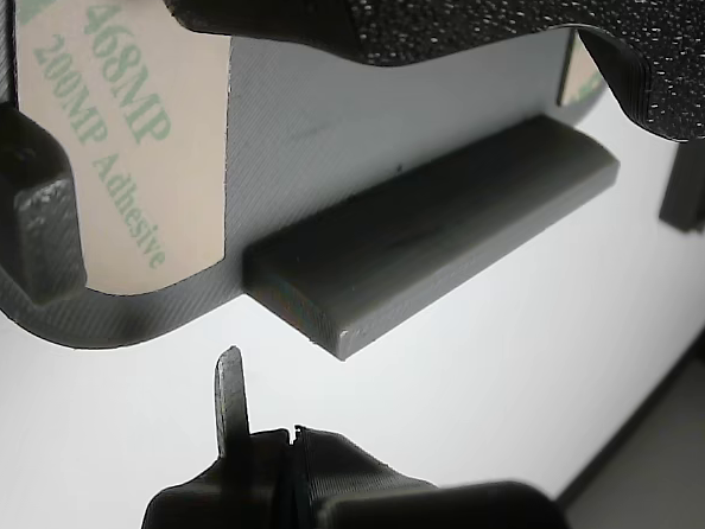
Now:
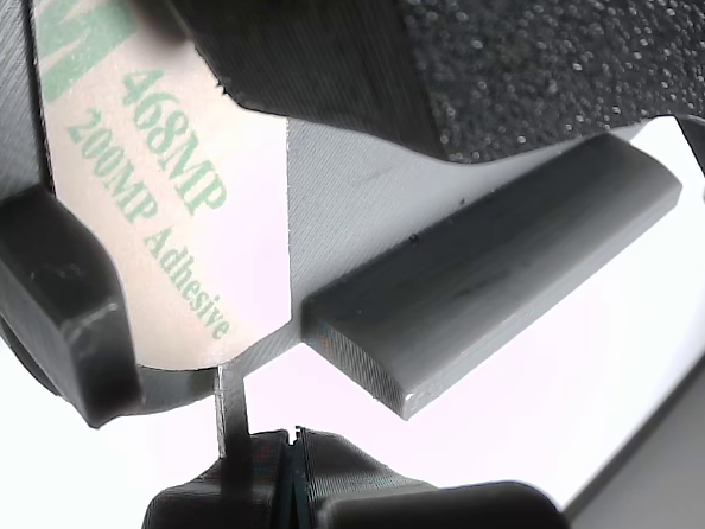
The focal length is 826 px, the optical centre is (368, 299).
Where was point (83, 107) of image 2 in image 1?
[50, 32]
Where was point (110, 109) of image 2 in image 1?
[73, 36]
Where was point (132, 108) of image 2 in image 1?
[92, 37]
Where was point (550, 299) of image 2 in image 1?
[484, 257]
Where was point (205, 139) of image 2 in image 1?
[154, 72]
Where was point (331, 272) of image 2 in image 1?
[272, 222]
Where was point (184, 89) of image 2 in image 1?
[139, 24]
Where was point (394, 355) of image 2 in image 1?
[330, 295]
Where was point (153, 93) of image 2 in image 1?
[111, 25]
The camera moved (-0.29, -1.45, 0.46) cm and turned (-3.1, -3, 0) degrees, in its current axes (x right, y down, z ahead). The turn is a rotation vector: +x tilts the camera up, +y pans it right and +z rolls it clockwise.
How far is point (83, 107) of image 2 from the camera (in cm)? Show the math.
Match in image 1: (50, 32)
Lens distortion: too large to triangulate
Depth by eye ~ 7.2 cm
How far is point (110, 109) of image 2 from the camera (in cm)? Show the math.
Match in image 1: (73, 36)
Lens distortion: too large to triangulate
Depth by eye ~ 7.5 cm
